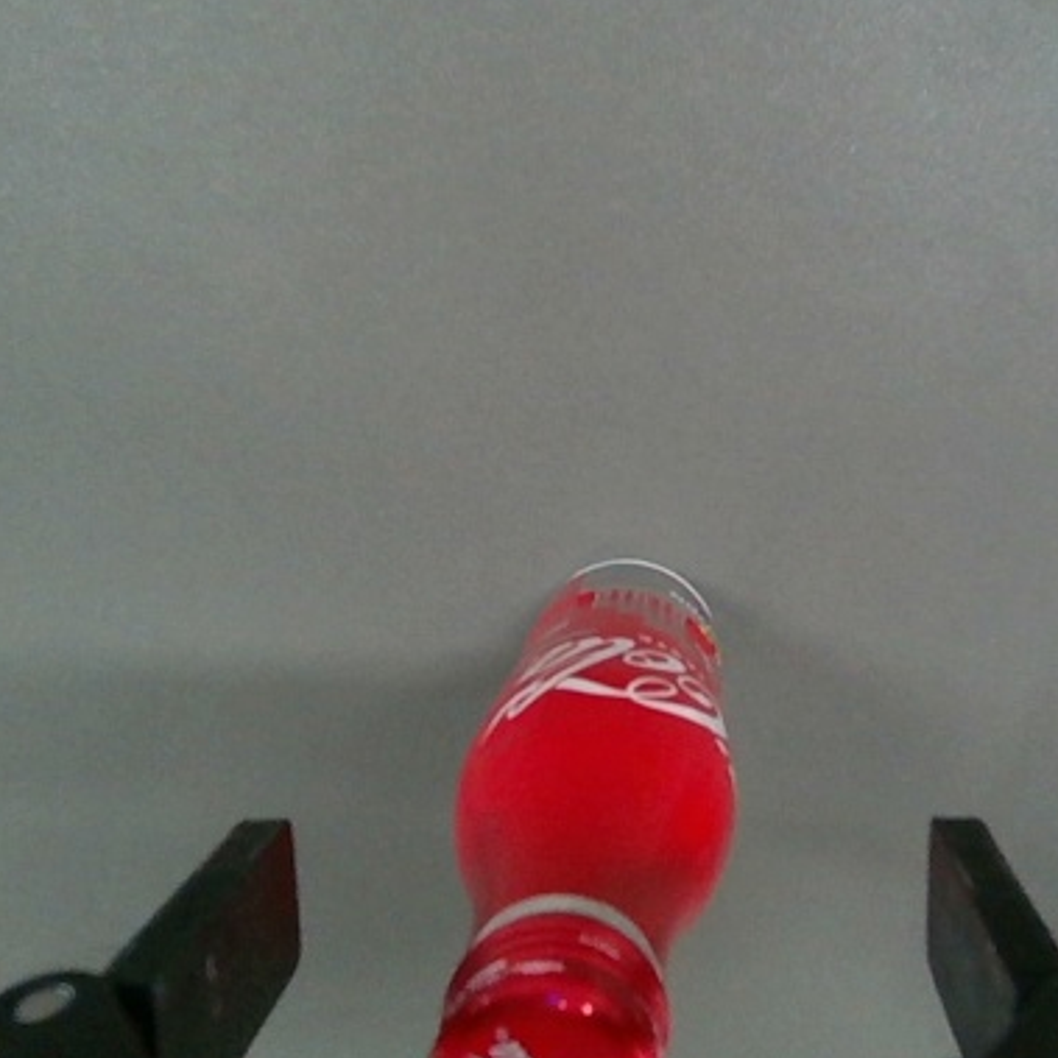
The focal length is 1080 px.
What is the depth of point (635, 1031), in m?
0.128
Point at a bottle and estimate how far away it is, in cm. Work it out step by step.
Position in the image: (587, 830)
Opposite edges: (457, 841), (721, 869)
Span in pixels = sqrt((721 - 457)^2 + (869 - 841)^2) = 265 px
Actual span ≈ 4.4 cm
Depth = focal length * actual span / span in pixels = 1080 * 4.4 / 265 = 17.9 cm
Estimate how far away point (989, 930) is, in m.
0.108
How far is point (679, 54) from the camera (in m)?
0.289
